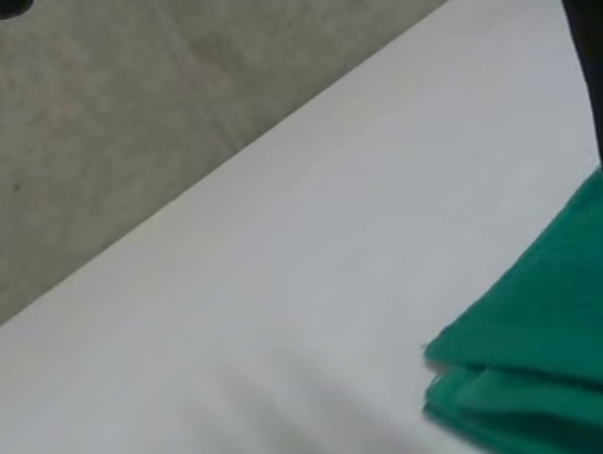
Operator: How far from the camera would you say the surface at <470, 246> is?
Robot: 14.6 in
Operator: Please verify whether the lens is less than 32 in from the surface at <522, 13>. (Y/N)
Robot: Y
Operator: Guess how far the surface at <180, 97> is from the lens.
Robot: 27.7 in
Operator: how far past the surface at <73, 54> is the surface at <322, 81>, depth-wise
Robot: 4.9 in
